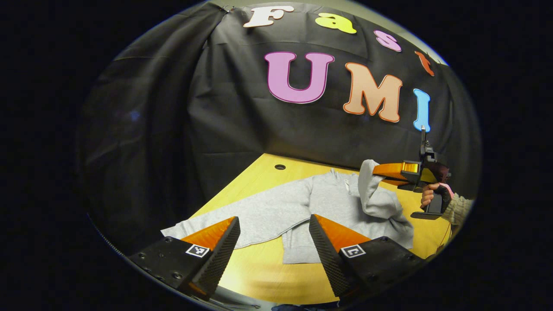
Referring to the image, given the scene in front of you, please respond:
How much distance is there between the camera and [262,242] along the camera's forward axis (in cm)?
26.1

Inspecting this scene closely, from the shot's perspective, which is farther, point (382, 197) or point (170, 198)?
point (170, 198)

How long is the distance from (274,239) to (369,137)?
2.049 ft

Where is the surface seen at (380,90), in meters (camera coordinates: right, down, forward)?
(0.482, -0.357, 0.427)

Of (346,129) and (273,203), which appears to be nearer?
(273,203)

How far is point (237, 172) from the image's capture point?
76.2 cm

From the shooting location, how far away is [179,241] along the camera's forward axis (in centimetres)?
6.3

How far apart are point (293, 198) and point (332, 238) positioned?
13.29 inches

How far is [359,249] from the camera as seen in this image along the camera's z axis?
0.060 metres

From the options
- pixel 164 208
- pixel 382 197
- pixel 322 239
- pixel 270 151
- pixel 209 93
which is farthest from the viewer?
pixel 270 151

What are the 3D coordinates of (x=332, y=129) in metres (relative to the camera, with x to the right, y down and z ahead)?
(0.257, -0.153, 0.595)

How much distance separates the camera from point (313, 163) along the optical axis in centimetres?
69.3

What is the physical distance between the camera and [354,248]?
0.206 feet

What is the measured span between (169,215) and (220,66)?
34.48 inches

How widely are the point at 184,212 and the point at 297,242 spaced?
674 mm

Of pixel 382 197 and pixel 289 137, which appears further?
pixel 289 137

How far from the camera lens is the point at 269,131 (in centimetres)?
68.9

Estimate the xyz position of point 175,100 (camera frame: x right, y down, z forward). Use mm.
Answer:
(-463, -303, 452)

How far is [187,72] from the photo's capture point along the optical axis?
0.434m

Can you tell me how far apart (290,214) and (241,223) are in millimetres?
132

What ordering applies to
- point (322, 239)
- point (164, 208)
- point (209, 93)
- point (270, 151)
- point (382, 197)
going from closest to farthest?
point (322, 239) < point (382, 197) < point (164, 208) < point (209, 93) < point (270, 151)

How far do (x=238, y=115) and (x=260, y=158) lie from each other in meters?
0.276

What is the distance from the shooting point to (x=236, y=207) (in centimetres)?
37.3
